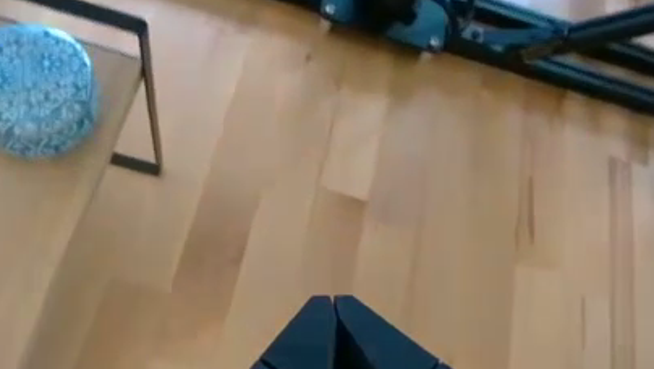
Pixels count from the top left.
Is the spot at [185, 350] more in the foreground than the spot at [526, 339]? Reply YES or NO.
YES.
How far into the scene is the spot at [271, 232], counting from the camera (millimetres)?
431
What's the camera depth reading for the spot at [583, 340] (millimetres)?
461
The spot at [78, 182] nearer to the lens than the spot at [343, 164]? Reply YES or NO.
YES.
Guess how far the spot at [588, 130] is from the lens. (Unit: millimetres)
562
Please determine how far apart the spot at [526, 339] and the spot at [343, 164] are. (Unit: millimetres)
215
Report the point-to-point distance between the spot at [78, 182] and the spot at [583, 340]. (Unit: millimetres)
424
